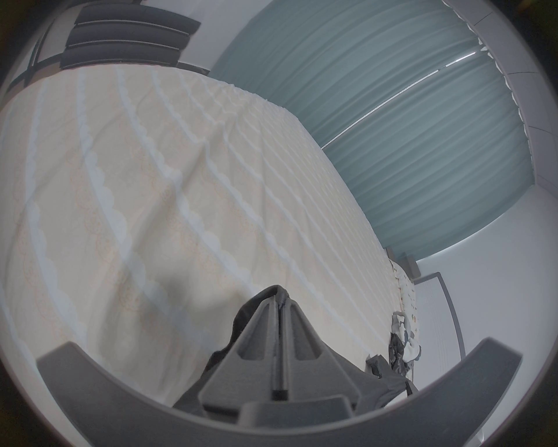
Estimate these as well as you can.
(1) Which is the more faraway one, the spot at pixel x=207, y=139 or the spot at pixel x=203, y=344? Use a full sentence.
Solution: Between the spot at pixel x=207, y=139 and the spot at pixel x=203, y=344, the more distant from the lens is the spot at pixel x=207, y=139.
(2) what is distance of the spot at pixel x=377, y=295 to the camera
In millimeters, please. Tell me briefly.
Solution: The depth of the spot at pixel x=377, y=295 is 523 mm.
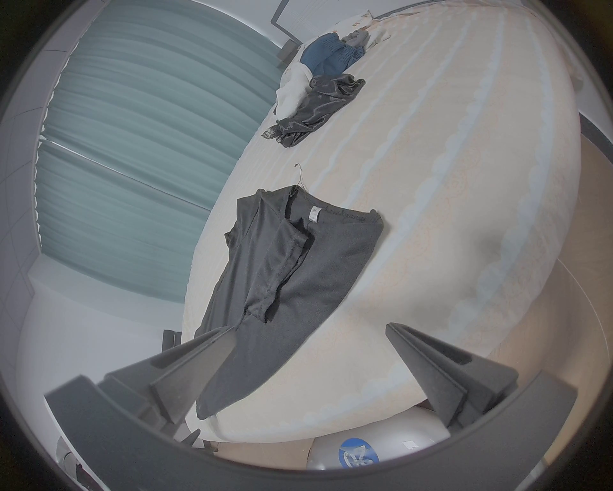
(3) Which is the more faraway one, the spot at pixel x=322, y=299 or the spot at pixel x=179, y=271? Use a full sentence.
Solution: Between the spot at pixel x=322, y=299 and the spot at pixel x=179, y=271, the more distant from the lens is the spot at pixel x=179, y=271.
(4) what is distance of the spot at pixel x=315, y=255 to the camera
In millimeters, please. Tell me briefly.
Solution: The depth of the spot at pixel x=315, y=255 is 188 mm.
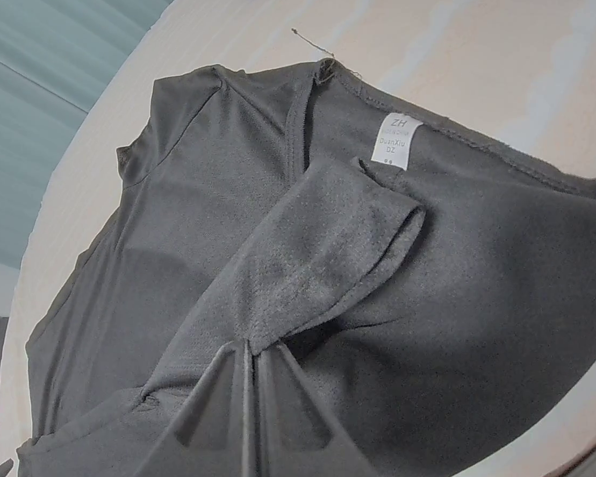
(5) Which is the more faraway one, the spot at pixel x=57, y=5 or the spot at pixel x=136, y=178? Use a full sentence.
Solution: Between the spot at pixel x=57, y=5 and the spot at pixel x=136, y=178, the more distant from the lens is the spot at pixel x=57, y=5.
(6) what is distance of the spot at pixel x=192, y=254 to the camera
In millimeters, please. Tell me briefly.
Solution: The depth of the spot at pixel x=192, y=254 is 179 mm.
